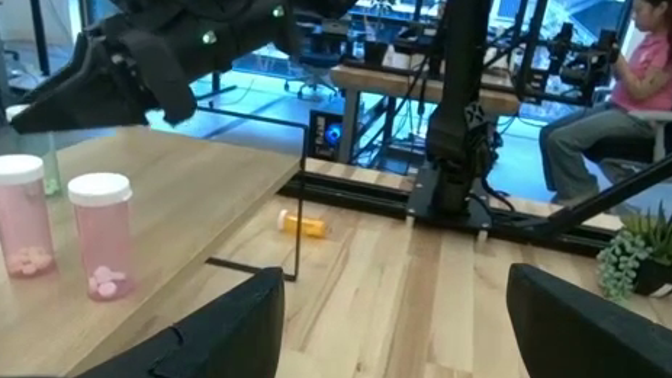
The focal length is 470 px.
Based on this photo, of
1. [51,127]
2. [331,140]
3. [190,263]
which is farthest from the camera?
[331,140]

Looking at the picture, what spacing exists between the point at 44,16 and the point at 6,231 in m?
4.151

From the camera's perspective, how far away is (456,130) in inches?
24.82

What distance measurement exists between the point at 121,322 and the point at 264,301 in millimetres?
174

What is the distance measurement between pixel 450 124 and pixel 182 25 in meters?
0.402

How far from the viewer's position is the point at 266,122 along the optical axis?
3.755 meters

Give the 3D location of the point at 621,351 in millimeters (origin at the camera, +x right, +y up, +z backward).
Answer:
(41, -23, -65)

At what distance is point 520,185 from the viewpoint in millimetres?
2736

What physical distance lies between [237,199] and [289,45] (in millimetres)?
131

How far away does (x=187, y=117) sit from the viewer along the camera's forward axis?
0.290 metres

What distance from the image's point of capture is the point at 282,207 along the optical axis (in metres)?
0.706

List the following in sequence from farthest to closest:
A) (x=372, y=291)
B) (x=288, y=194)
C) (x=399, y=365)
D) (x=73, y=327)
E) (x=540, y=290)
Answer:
(x=288, y=194) > (x=372, y=291) > (x=399, y=365) > (x=73, y=327) > (x=540, y=290)

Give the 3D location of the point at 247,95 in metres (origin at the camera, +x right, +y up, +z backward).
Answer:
(-0.789, 0.836, -4.283)

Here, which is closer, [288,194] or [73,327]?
[73,327]

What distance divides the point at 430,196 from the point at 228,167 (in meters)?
0.383

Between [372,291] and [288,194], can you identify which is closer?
[372,291]

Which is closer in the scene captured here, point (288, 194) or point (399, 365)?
point (399, 365)

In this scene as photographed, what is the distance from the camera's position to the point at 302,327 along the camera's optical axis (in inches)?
18.10

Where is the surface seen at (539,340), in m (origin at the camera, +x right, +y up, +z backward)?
(0.040, -0.030, -0.089)

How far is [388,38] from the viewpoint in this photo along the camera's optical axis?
86.66 inches

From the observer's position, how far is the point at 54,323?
0.223m

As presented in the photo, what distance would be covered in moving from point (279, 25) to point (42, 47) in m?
4.054

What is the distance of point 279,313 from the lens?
3.84 inches
